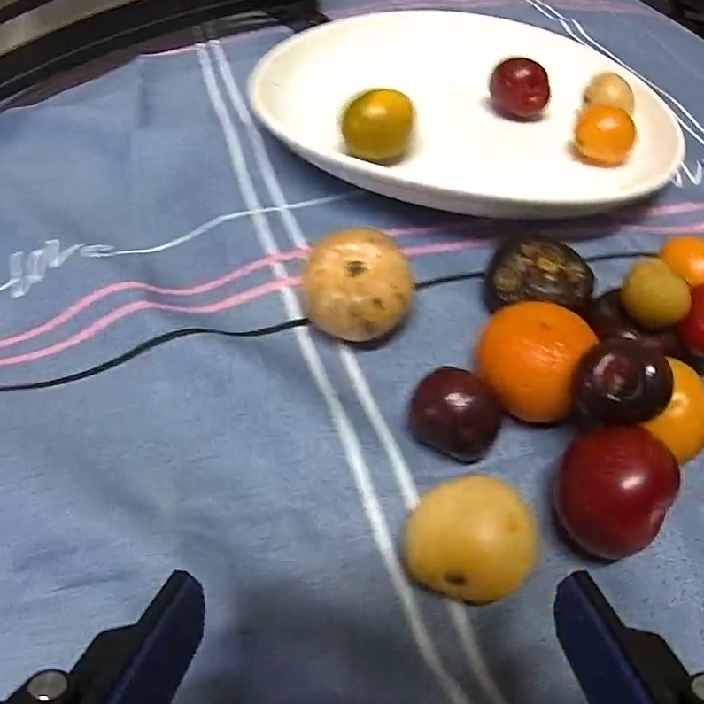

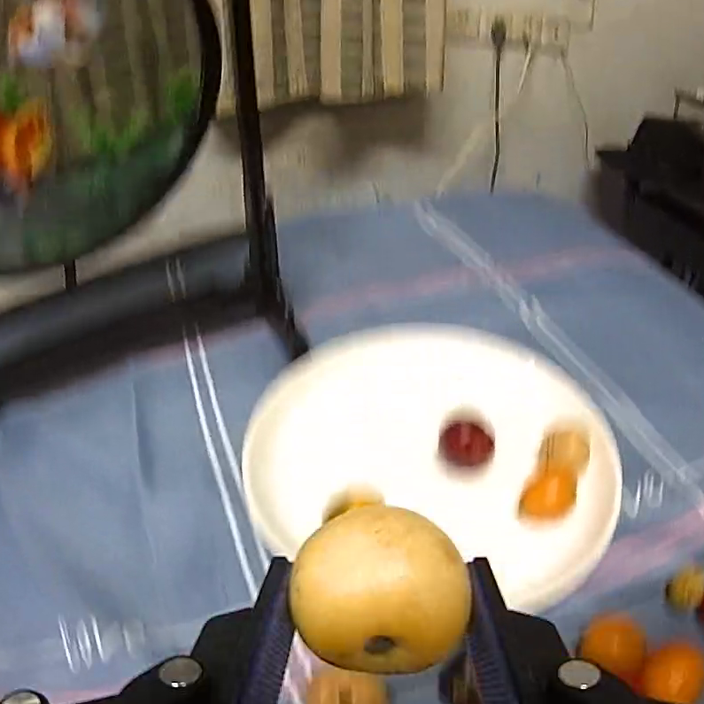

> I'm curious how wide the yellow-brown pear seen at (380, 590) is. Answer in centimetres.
Approx. 3.7 centimetres.
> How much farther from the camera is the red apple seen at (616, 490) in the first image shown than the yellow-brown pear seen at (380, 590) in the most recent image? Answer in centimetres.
4.7 centimetres.
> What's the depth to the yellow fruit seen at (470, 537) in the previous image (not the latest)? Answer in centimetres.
Approx. 14.5 centimetres.
